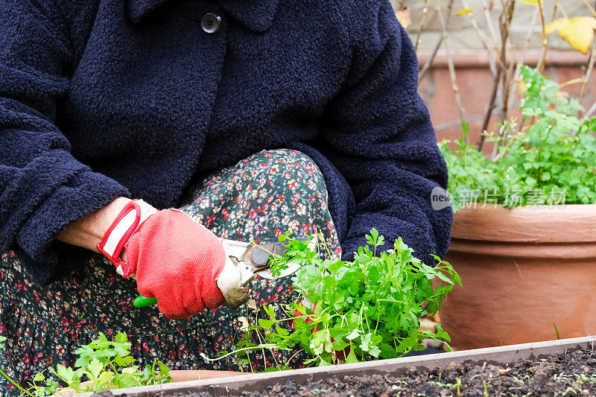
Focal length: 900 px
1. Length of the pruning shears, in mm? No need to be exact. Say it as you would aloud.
Two hundred two millimetres
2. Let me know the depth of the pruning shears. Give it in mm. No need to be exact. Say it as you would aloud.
Nine hundred sixty-three millimetres
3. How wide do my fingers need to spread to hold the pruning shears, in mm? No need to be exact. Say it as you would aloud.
Sixty-six millimetres
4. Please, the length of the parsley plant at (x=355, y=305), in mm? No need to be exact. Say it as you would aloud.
Two hundred fifty-four millimetres
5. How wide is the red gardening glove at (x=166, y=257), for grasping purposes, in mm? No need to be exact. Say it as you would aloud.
Ninety-five millimetres
